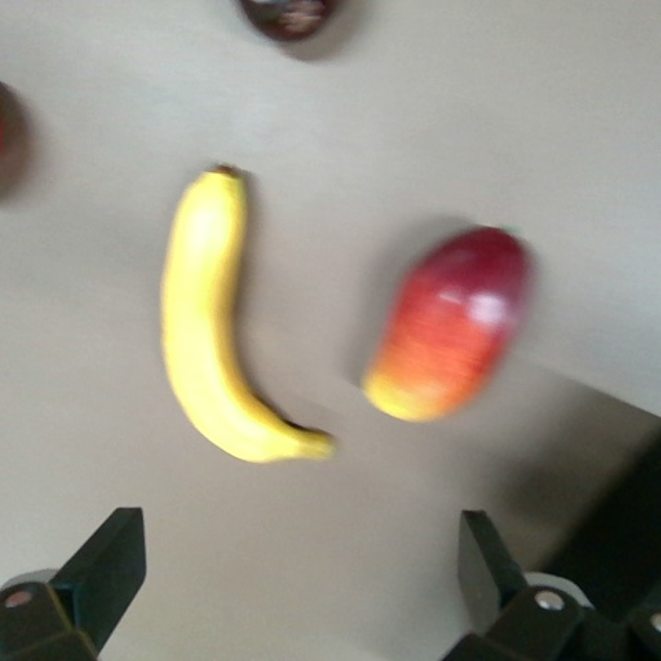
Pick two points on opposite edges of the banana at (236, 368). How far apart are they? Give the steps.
True size ≈ 16.9 cm
Edges: (180, 203), (268, 461)
Size in pixels = √((268 − 180)² + (461 − 203)²) = 273 px
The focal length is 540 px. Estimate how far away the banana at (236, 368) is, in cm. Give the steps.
Distance = focal length × true size / size in pixels = 540 × 16.9 / 273 = 33.4 cm
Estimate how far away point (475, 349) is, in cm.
28.1
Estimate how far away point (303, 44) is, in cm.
30.9
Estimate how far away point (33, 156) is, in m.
0.35
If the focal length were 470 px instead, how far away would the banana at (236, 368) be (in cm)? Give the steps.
Distance = focal length × true size / size in pixels = 470 × 16.9 / 273 = 29.1 cm
